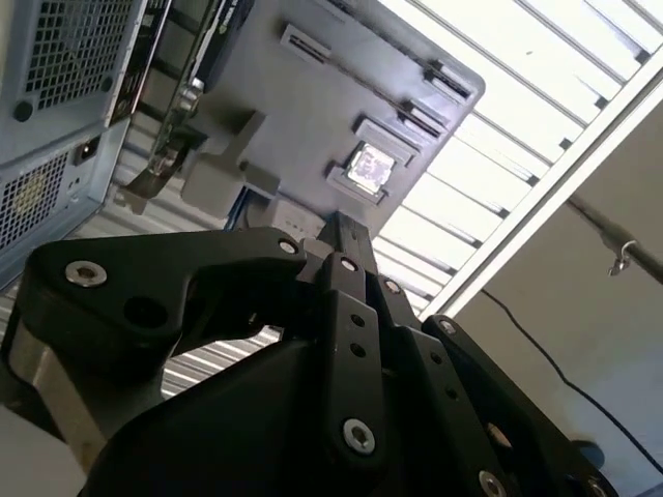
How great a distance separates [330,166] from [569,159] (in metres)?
0.213

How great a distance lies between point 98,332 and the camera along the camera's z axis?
6.4cm

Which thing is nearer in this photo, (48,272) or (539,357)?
(48,272)

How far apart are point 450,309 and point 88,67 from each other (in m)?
0.386

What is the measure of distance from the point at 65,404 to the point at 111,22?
9.59 inches

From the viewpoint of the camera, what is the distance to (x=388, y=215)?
38.7cm

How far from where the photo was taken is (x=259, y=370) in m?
0.076

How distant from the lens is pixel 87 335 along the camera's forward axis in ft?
0.211

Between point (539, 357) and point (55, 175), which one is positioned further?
point (539, 357)

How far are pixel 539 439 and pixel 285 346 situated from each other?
0.181ft

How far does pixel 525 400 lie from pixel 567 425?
2.150m

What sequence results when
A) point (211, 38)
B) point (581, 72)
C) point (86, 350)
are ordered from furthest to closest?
point (581, 72) > point (211, 38) > point (86, 350)

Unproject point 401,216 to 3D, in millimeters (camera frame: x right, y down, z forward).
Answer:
(68, -30, 396)

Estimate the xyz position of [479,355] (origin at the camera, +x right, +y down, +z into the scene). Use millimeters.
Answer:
(39, 28, 106)

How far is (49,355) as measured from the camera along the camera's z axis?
0.222ft

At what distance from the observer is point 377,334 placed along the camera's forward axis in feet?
0.301

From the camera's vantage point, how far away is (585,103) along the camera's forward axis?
0.339 meters

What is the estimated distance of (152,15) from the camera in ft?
0.905

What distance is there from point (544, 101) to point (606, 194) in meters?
0.674

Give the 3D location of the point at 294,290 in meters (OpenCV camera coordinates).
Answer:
(-0.010, 0.012, 0.112)

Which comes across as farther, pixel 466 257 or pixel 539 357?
pixel 539 357

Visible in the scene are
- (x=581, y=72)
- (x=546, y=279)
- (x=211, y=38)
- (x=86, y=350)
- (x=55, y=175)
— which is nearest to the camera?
(x=86, y=350)

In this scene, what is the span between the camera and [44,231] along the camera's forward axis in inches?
12.45
